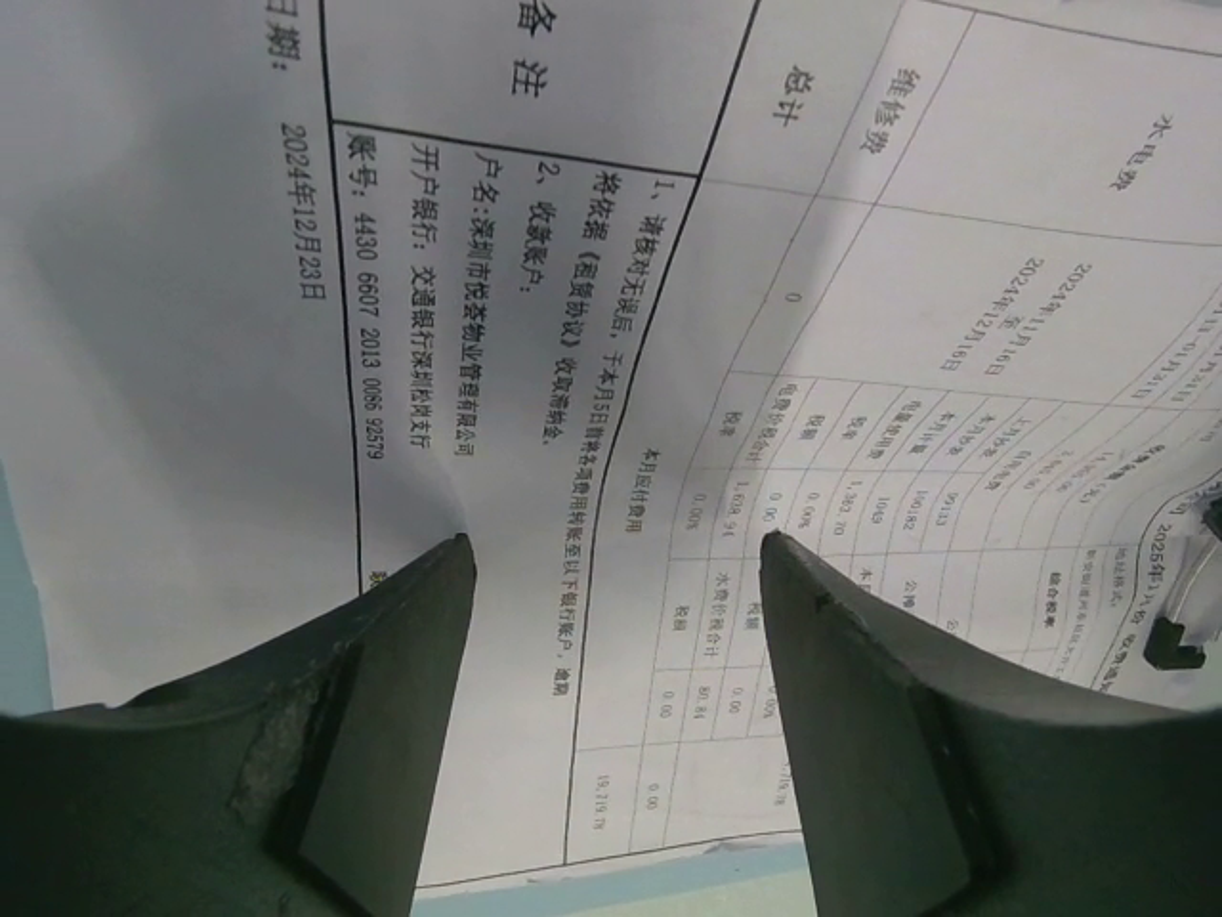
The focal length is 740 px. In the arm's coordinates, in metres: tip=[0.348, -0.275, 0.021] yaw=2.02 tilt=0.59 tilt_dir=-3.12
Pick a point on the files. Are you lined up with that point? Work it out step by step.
Files: pixel (575, 287)
Going straight down, the gripper lands at: (586, 523)
Error right in the picture: about -0.003 m
Error up in the picture: about 0.053 m
Picture right, in the arm's axes = (cos(yaw), sin(yaw)) = (cos(2.02), sin(2.02)) = (-0.434, 0.901)
Picture up, in the arm's axes = (-sin(yaw), cos(yaw)) = (-0.901, -0.434)
Move = error right * picture right + error up * picture up = -0.003 * (-0.434, 0.901) + 0.053 * (-0.901, -0.434) = (-0.046, -0.026) m
Target = tip + move = (0.348, -0.275) + (-0.046, -0.026) = (0.302, -0.301) m
Length of the move = sqrt((-0.046)^2 + (-0.026)^2) = 0.053 m
Lined up (within 0.02 m)? 0.053 >= 0.02, so no
